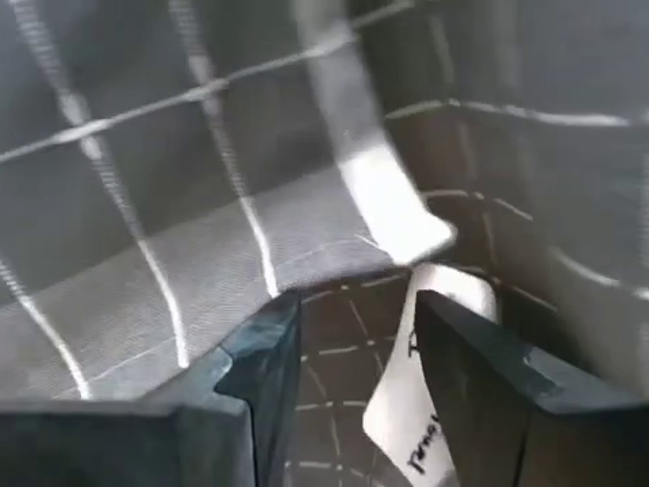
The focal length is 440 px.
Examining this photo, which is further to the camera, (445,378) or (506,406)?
(445,378)

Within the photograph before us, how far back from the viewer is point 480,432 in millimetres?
76

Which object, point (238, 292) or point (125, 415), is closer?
point (125, 415)

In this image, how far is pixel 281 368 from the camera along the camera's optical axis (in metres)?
0.08

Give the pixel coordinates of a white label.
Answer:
[419,392]

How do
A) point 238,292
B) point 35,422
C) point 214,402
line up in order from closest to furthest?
point 35,422 → point 214,402 → point 238,292

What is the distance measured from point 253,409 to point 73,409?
0.03m

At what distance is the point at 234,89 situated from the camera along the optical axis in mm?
99

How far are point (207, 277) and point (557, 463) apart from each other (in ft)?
0.29

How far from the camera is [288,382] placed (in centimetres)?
8.9

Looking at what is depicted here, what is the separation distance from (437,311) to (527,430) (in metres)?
0.03

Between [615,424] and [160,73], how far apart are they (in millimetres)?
99

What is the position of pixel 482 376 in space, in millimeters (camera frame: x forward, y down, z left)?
(76, 23, -27)

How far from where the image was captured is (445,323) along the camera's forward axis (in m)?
0.09

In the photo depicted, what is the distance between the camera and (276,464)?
0.08 meters

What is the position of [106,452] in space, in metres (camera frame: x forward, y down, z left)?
(0.035, 0.017, 0.017)

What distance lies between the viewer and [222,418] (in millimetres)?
49

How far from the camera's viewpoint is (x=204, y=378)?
64 millimetres
